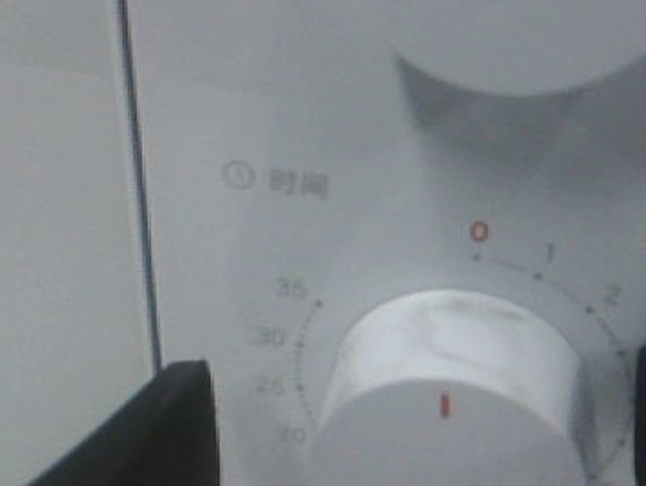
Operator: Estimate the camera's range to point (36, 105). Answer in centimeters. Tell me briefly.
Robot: The range from the camera to point (36, 105) is 12.3 centimeters.
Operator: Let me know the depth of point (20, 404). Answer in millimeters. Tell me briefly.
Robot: The distance between the lens and point (20, 404) is 156 millimeters.
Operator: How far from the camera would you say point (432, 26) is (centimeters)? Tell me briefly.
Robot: Point (432, 26) has a depth from the camera of 8.5 centimeters.
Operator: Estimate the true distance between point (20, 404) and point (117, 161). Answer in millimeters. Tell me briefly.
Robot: Point (20, 404) and point (117, 161) sit about 53 millimeters from each other.
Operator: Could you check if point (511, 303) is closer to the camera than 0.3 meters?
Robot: Yes
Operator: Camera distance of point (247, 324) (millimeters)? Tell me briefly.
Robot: Point (247, 324) sits 135 millimeters from the camera.
